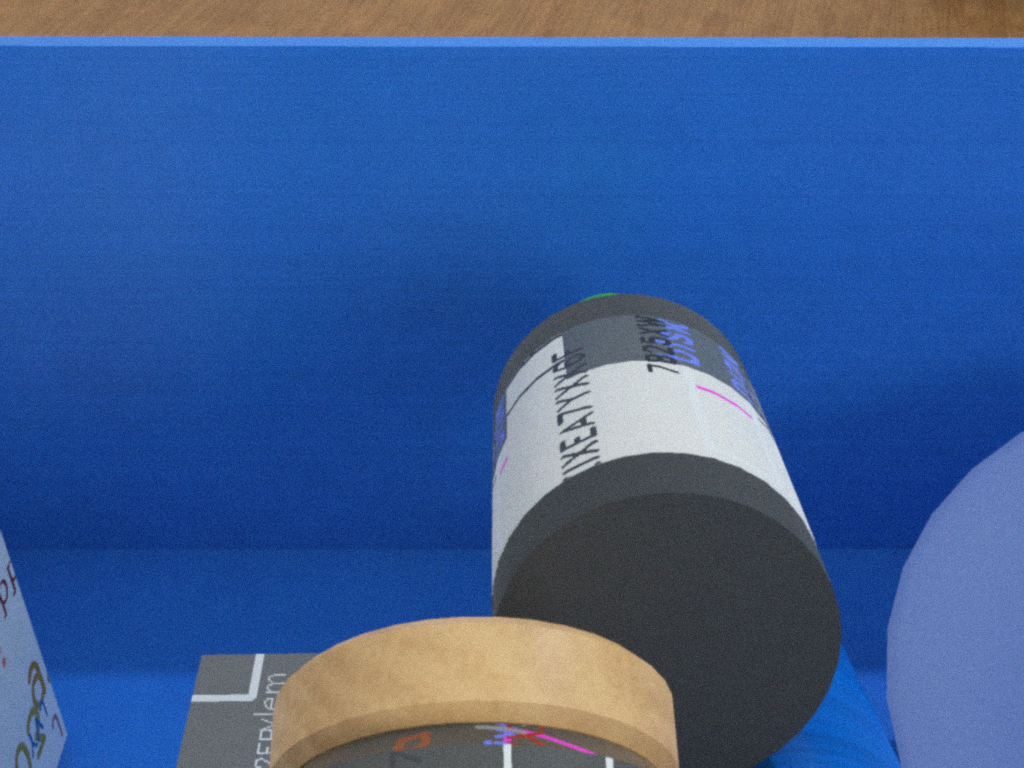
- the bottle near [662, 520]/the point at [910, 274] closer to camera: The bottle near [662, 520].
- camera-to-point at [493, 520] distance: 28.7 cm.
- measured depth of the point at [945, 63]: 37.7 cm.
- the point at [602, 233] observed depth: 40.5 cm.
- the point at [746, 149] depth from viewpoint: 39.1 cm.
- camera depth of the point at [633, 32]: 256.4 cm.
- point-to-point distance the bottle near [662, 520]–the point at [602, 233]: 17.3 cm.
